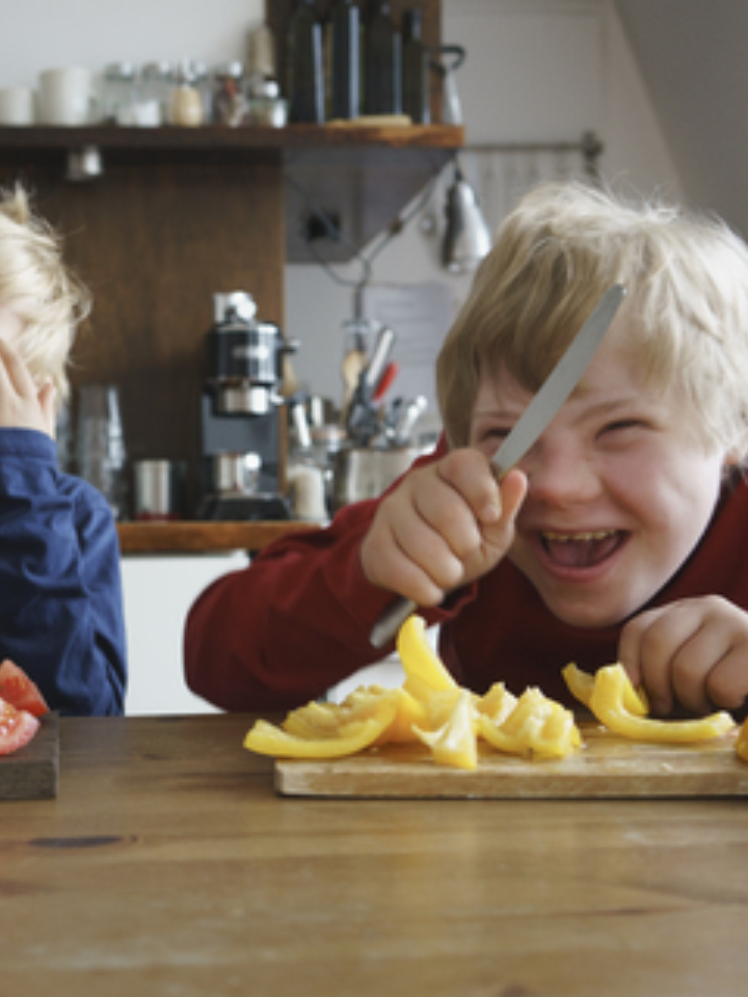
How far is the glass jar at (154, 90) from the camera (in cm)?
267.4
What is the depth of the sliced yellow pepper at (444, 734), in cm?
66.8
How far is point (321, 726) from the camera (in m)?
0.712
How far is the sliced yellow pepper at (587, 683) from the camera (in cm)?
86.0
